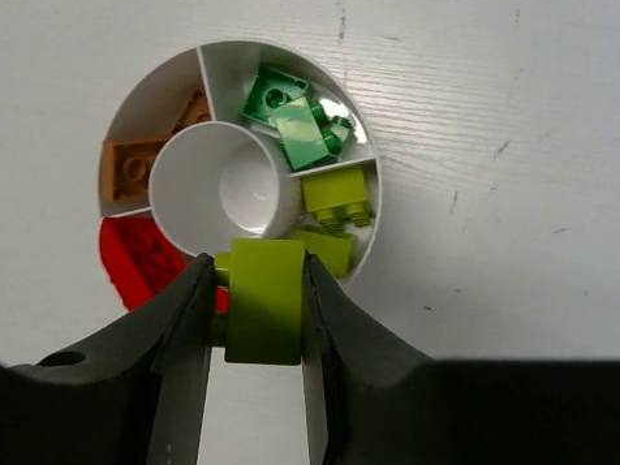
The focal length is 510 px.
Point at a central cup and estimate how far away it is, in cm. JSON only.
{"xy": [223, 188], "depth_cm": 32.7}
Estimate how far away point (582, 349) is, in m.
0.308
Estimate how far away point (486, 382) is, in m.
0.033
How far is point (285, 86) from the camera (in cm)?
28.8
